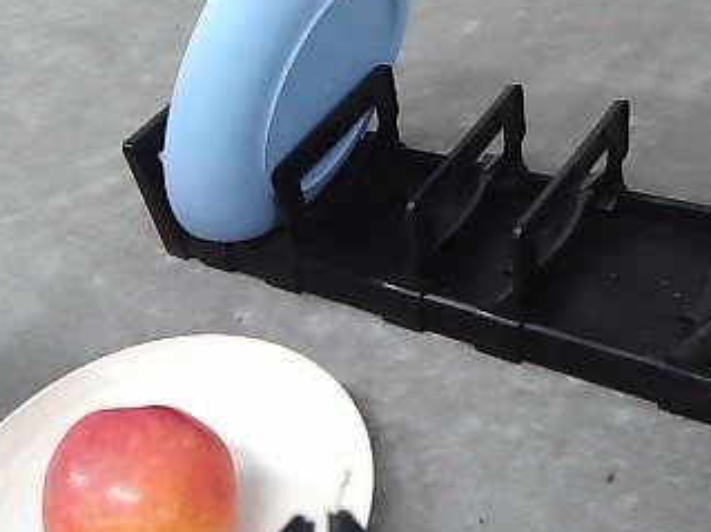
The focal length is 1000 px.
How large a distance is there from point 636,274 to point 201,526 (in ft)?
0.792

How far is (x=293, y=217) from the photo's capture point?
1.703ft

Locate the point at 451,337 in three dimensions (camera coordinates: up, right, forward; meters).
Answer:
(-0.035, 0.047, 0.492)

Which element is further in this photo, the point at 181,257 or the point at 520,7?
the point at 520,7

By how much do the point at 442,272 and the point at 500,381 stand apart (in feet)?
0.231

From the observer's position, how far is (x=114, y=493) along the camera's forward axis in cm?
37.3

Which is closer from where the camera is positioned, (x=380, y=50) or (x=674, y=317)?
(x=674, y=317)

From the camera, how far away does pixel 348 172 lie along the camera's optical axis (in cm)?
56.8

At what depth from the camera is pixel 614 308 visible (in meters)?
0.476

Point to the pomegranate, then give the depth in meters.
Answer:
(139, 499), 0.371 meters

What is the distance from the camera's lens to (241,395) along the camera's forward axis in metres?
0.477

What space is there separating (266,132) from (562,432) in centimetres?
19.2

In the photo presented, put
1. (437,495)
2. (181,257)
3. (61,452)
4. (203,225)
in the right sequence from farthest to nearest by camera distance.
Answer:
1. (181,257)
2. (203,225)
3. (437,495)
4. (61,452)

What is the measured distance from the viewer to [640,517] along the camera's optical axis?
15.69 inches

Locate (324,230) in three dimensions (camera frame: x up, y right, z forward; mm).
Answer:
(20, -17, 552)

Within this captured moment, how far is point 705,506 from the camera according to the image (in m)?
0.396

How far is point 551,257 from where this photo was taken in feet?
1.583

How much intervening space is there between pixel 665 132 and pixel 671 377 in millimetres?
202
